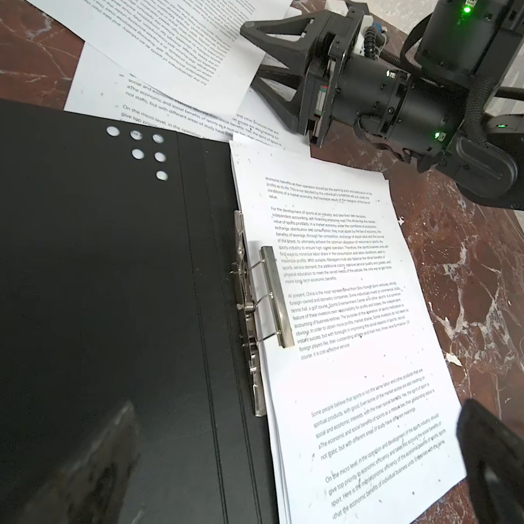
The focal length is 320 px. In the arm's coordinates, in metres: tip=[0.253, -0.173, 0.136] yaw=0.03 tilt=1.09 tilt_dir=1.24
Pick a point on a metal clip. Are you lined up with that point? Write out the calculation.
Metal clip: pixel (276, 297)
Going straight down, the gripper lands at: (169, 427)
Offset right in the picture ≈ 0.052 m
Offset up in the picture ≈ 0.074 m
Picture right, in the arm's axes = (cos(yaw), sin(yaw)) = (cos(0.03), sin(0.03)) = (1.000, 0.030)
Picture up, in the arm's axes = (-sin(yaw), cos(yaw)) = (-0.030, 1.000)
Move = offset right × picture right + offset up × picture up = 0.052 × (1.000, 0.030) + 0.074 × (-0.030, 1.000) = (0.050, 0.076) m
New position = tip + move = (0.253, -0.173) + (0.050, 0.076) = (0.303, -0.097) m
Distance to move = √(0.050² + 0.076²) = 0.091 m
Lined up (within 0.02 m)? 0.091 ≥ 0.02, so no
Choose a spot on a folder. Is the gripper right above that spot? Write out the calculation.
Folder: pixel (11, 247)
Going straight down, the gripper lands at: (169, 427)
Offset right in the picture ≈ -0.097 m
Offset up in the picture ≈ 0.078 m
Picture right, in the arm's axes = (cos(yaw), sin(yaw)) = (cos(0.03), sin(0.03)) = (1.000, 0.030)
Picture up, in the arm's axes = (-sin(yaw), cos(yaw)) = (-0.030, 1.000)
Move = offset right × picture right + offset up × picture up = -0.097 × (1.000, 0.030) + 0.078 × (-0.030, 1.000) = (-0.099, 0.075) m
New position = tip + move = (0.253, -0.173) + (-0.099, 0.075) = (0.154, -0.098) m
Distance to move = √((-0.099)² + 0.075²) = 0.124 m
Lined up (within 0.02 m)? 0.124 ≥ 0.02, so no
